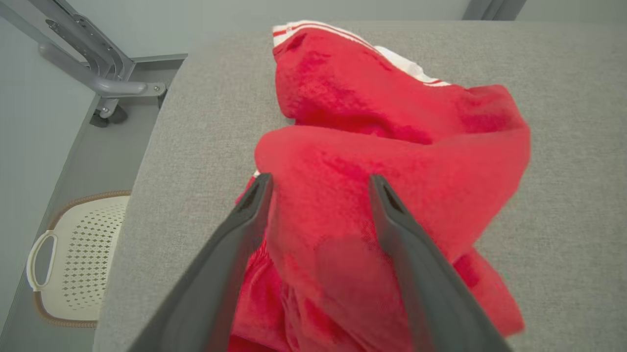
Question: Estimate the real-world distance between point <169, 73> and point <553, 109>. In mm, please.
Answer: 910 mm

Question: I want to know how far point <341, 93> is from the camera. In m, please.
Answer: 0.161 m

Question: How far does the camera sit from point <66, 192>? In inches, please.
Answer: 26.1 in

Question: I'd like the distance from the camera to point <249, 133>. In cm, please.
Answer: 24.4 cm

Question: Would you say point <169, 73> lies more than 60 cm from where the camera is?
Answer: yes

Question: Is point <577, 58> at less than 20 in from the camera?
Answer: yes

